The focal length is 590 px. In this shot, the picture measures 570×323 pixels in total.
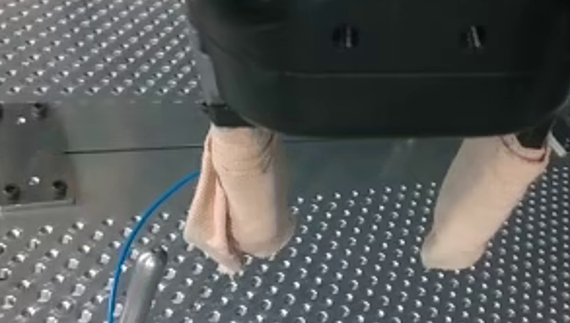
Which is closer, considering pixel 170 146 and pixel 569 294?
pixel 170 146

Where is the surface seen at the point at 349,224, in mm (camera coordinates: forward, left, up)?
(512, -56, -55)

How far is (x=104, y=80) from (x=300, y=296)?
10.19 inches

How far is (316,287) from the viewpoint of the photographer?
0.455 metres

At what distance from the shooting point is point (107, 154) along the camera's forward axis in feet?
1.571

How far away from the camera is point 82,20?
58.2 centimetres

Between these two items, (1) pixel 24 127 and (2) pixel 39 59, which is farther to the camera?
(2) pixel 39 59

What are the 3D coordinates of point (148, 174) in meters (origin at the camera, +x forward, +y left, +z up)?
(0.479, 0.107, -0.010)

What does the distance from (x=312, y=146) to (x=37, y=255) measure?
26.3 cm

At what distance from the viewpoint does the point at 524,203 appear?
623mm

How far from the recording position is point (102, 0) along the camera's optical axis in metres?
0.613

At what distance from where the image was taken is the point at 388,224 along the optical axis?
529 millimetres

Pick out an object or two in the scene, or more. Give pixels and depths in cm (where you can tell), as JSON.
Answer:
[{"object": "cable", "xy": [111, 298]}, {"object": "metal post", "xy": [131, 320], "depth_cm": 27.1}]

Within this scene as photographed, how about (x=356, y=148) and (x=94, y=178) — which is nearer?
(x=94, y=178)

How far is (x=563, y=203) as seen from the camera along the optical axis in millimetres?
649

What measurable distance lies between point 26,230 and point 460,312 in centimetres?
33.8

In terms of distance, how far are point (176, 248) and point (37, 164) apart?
0.116 metres

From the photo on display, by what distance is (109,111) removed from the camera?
0.512 meters
